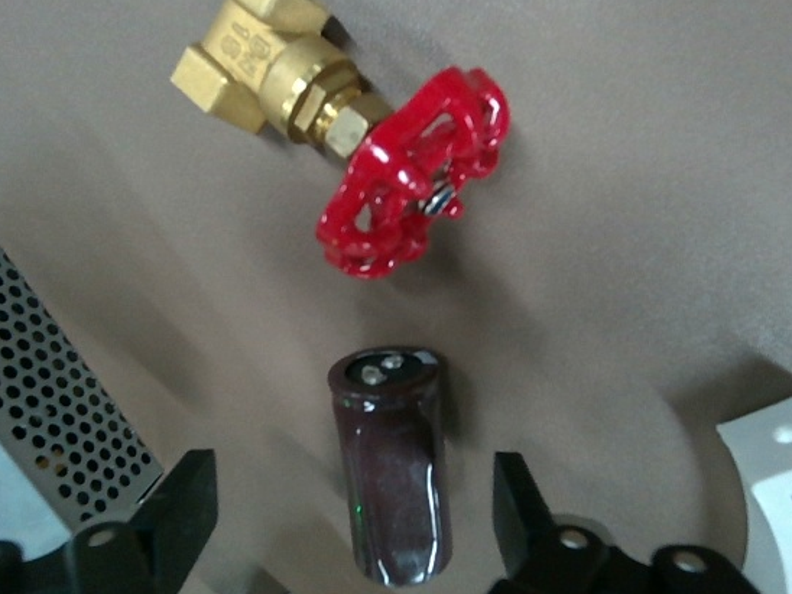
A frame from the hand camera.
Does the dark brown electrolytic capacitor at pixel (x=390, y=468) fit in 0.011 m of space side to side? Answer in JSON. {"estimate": false}
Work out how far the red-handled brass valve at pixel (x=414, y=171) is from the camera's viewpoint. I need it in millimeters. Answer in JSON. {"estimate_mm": 102}
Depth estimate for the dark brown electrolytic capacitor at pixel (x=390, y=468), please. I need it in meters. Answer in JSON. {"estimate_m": 0.143}
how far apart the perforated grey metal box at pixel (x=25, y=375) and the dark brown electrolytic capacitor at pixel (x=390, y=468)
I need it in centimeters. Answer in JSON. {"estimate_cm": 11.3}
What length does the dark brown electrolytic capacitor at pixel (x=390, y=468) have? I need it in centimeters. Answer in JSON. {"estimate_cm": 6.5}
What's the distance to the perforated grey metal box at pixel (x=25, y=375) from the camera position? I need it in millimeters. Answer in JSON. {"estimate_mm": 166}
